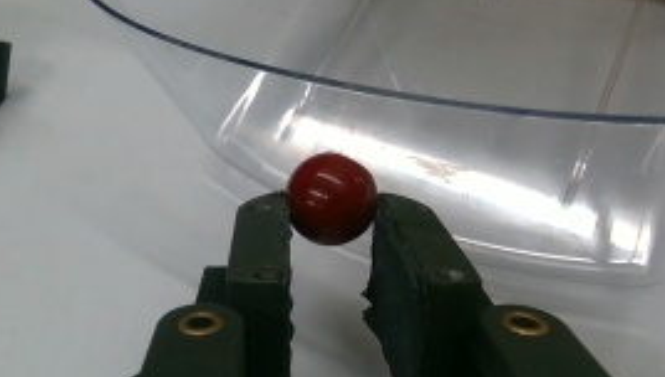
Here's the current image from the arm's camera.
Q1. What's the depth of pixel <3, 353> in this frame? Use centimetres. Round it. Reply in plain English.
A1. Pixel <3, 353> lies at roughly 14 centimetres from the camera.

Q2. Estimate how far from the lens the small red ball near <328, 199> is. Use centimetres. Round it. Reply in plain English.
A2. Looking through the camera, the small red ball near <328, 199> is about 9 centimetres away.

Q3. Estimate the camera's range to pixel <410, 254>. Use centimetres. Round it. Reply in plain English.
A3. The distance from the camera to pixel <410, 254> is 8 centimetres.

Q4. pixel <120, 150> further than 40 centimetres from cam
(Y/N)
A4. N

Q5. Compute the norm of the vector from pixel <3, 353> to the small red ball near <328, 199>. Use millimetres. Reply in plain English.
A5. The vector from pixel <3, 353> to the small red ball near <328, 199> has a length of 108 millimetres.

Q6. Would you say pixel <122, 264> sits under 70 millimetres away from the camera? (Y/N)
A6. N

